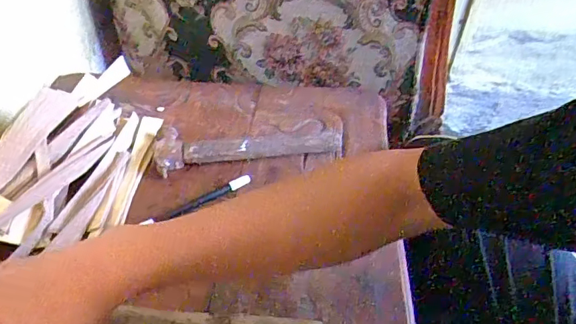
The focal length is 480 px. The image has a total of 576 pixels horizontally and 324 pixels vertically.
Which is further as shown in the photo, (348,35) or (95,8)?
(95,8)

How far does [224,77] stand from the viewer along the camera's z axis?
28.41 inches

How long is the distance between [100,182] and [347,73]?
359 millimetres

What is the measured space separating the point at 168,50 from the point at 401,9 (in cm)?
35.1

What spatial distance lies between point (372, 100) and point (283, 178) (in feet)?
0.752

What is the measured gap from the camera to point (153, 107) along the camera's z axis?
24.99 inches

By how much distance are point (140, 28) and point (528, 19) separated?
115.3cm

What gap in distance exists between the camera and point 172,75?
30.45 inches

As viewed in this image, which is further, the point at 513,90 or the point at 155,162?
the point at 513,90

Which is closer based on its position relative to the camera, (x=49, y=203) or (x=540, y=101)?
(x=49, y=203)

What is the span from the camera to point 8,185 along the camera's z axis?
0.466m

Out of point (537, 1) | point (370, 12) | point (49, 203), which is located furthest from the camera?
point (537, 1)

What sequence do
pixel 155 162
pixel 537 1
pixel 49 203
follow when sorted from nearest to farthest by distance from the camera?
pixel 49 203 < pixel 155 162 < pixel 537 1

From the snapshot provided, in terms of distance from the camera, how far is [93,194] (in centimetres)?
49.2

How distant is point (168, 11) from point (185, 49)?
0.064 meters

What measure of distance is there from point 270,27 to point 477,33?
95.6 cm

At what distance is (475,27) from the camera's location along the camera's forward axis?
4.517 ft

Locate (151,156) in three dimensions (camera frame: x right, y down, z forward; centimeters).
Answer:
(-15.3, -0.6, 53.8)

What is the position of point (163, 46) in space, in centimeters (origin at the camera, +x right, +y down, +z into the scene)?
(-19.1, -17.6, 73.3)

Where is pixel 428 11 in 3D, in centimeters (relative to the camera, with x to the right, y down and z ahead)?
(17.7, -19.0, 60.7)

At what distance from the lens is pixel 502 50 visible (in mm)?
1462

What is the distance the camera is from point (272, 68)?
69.7 cm

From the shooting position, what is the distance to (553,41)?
57.09 inches
